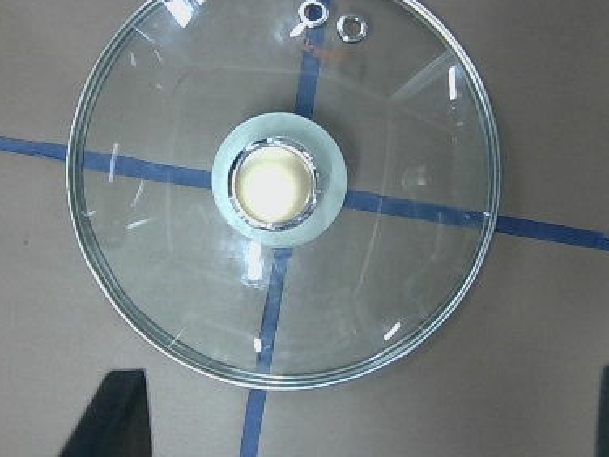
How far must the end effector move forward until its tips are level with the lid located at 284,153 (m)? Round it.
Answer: About 0.21m.
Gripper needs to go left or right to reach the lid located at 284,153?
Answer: Left.
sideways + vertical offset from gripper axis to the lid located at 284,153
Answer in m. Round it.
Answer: Left by 0.03m, then up by 0.02m.
